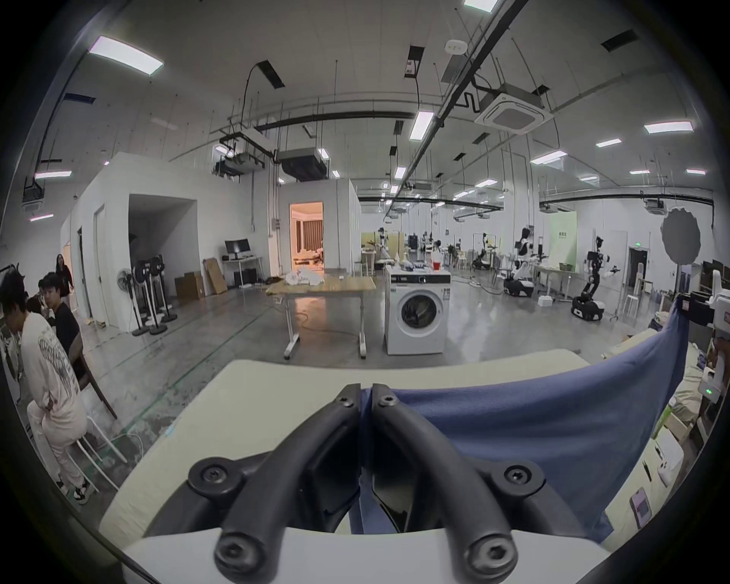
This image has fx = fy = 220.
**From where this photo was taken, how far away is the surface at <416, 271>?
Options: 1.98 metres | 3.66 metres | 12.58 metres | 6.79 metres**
1.98 metres

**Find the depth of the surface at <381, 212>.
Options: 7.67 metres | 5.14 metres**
7.67 metres

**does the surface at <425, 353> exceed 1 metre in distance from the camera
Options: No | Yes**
Yes

